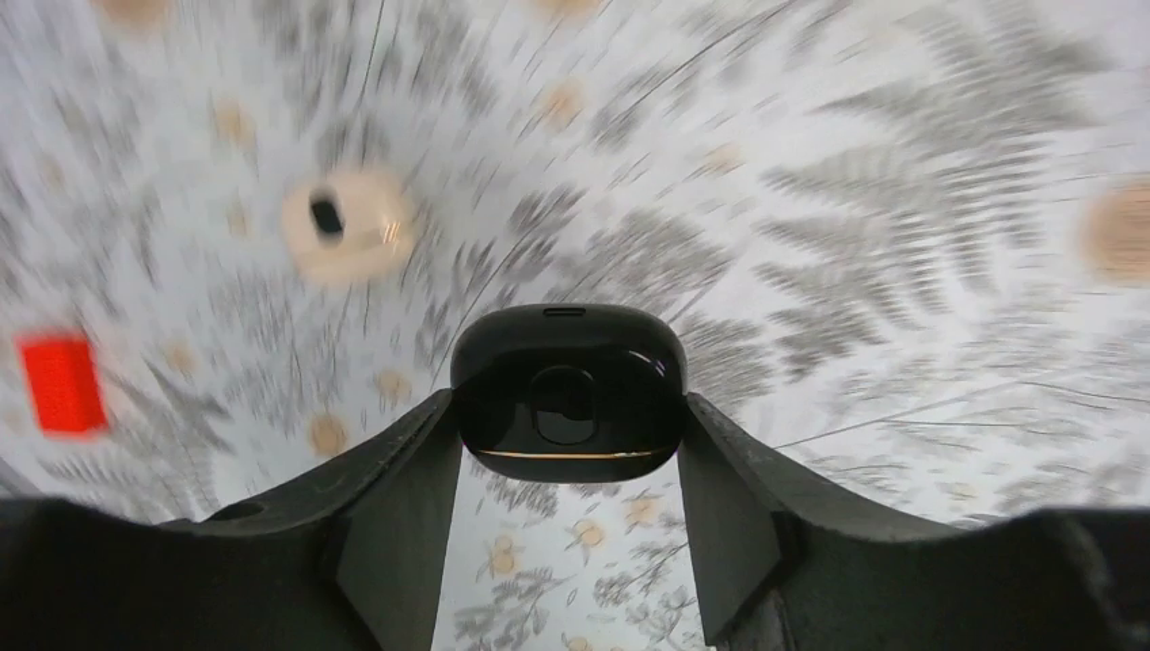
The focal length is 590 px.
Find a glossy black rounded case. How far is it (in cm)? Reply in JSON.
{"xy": [567, 395], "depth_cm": 12.6}
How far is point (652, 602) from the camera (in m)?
0.286
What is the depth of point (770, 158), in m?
0.226
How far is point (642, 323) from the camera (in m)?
0.126
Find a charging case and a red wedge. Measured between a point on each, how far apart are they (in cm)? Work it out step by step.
Charging case: pixel (347, 224), depth ≈ 22.9 cm
Red wedge: pixel (61, 383), depth ≈ 27.8 cm
Offset in the image plane ≈ 17.2 cm
Depth offset = 27.8 - 22.9 = 4.9 cm
Distance = √(offset in the image plane² + depth offset²) = √(17.2² + 4.9²) = 17.9 cm
